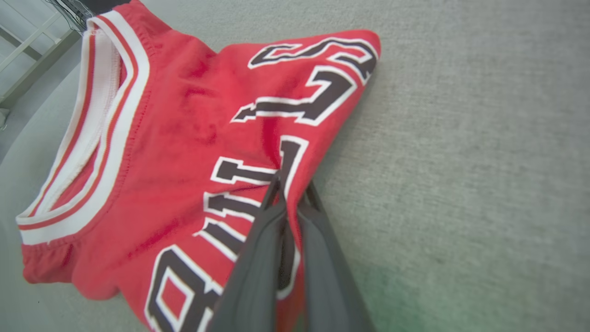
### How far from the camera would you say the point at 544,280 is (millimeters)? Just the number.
69

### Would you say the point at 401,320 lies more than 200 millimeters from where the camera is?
No

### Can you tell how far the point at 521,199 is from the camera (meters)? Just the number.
0.079

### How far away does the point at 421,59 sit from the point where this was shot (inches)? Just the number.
4.7

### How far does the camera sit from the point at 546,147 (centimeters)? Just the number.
8.3

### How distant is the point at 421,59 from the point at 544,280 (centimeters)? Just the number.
10.8

